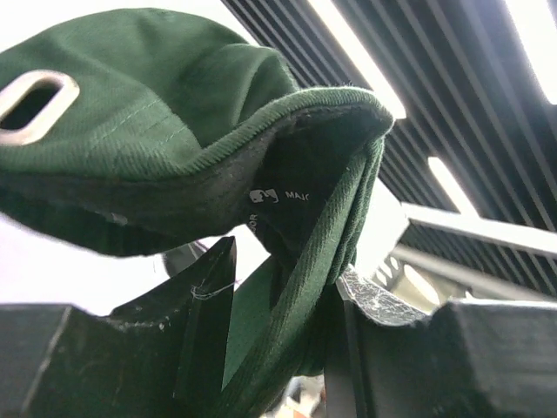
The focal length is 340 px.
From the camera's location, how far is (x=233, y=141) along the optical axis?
87 millimetres

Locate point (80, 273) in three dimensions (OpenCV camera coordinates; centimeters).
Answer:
(-40.8, 13.1, 69.4)

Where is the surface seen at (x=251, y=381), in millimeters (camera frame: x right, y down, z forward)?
(-7, 45, 88)

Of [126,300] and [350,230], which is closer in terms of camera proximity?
[350,230]

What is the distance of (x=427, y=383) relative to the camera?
43mm

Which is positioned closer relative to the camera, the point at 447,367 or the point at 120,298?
the point at 447,367

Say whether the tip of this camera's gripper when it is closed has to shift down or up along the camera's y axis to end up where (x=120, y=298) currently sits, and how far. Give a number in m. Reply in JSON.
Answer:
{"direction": "down", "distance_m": 0.175}

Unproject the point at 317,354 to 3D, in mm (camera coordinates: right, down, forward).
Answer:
(13, 48, 112)

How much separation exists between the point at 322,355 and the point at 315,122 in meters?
0.073

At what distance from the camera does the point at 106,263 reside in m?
0.720

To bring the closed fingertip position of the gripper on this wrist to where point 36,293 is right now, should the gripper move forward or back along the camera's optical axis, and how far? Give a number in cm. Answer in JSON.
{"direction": "forward", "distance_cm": 50.8}

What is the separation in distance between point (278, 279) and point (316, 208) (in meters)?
0.037

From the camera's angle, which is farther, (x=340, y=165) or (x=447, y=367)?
(x=340, y=165)

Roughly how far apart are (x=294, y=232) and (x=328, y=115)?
5.3 centimetres

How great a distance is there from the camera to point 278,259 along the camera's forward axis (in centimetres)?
14.0

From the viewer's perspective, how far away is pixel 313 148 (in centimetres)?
11.2

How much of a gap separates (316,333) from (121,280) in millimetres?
729

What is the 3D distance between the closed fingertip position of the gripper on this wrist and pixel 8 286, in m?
0.715

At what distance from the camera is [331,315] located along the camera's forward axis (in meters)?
0.094

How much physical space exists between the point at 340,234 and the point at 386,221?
0.983 metres

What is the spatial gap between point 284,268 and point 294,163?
0.147 ft

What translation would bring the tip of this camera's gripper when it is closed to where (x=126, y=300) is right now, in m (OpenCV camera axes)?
(-0.331, 0.182, 0.591)

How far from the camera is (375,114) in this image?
0.092 m

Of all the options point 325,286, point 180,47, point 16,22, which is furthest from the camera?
point 16,22

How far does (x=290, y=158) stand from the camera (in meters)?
0.118

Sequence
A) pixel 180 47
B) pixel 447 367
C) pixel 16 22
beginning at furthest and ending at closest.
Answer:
pixel 16 22 → pixel 180 47 → pixel 447 367

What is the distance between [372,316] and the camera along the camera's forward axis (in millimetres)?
69
